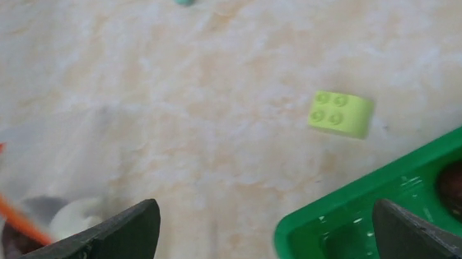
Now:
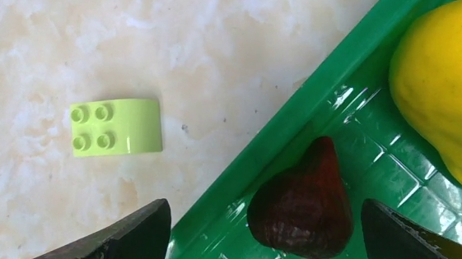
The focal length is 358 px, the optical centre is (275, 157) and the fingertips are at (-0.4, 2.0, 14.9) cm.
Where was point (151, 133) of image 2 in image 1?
[363, 124]
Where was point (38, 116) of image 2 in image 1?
[281, 94]
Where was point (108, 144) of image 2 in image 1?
[336, 121]
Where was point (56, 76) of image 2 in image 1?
[302, 72]
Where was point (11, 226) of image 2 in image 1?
[236, 160]
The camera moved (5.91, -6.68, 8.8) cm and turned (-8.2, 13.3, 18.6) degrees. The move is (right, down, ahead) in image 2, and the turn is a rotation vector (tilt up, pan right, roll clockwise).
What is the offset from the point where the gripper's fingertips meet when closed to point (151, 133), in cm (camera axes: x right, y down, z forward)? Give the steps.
Match in image 1: (363, 124)
Lens distortion: small
Corrected for the turn = (363, 124) rotated by (8.2, -13.3, -18.6) degrees = (257, 60)
Disparity in x = 257 − 151 = 106 px
Pixels from centre = 257 − 275 = -18 px
Depth = (focal length × move right − pixels from centre × move ahead) ÷ disparity = (358 × 5.91 − (-18) × 8.8) ÷ 106 = (2115.78 − (-158.4)) ÷ 106 = 2274.18 ÷ 106 = 21.5 cm
Right of the camera = (x − centre x) × depth ÷ focal length = (151 − 275) × 21.5 ÷ 358 = -7.4 cm
Down from the camera = (y − centre y) × depth ÷ focal length = (133 − 157) × 21.5 ÷ 358 = -1.4 cm
Offset = (right, down, depth) − fingertips = (-7.4, -1.4, 21.5) − (-0.4, 2.0, 14.9) = (-7.0, -3.4, 6.6) cm
Between the fingers? no
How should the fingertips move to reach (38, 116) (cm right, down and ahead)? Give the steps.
Match in image 1: (281, 94)
Lens distortion: small
Corrected for the turn = (281, 94) rotated by (8.2, -13.3, -18.6) degrees = (166, 53)
Disparity in x = 166 − 38 = 128 px
Pixels from centre = 166 − 275 = -109 px
Depth = (focal length × move right − pixels from centre × move ahead) ÷ disparity = (358 × 5.91 − (-109) × 8.8) ÷ 128 = (2115.78 − (-959.2)) ÷ 128 = 3074.98 ÷ 128 = 24.0 cm
Right of the camera ≈ -16.1 cm
Down from the camera ≈ -2.8 cm
Offset = (right, down, depth) − fingertips = (-16.1, -2.8, 24.0) − (-0.4, 2.0, 14.9) = (-15.7, -4.8, 9.1) cm
Between the fingers? no
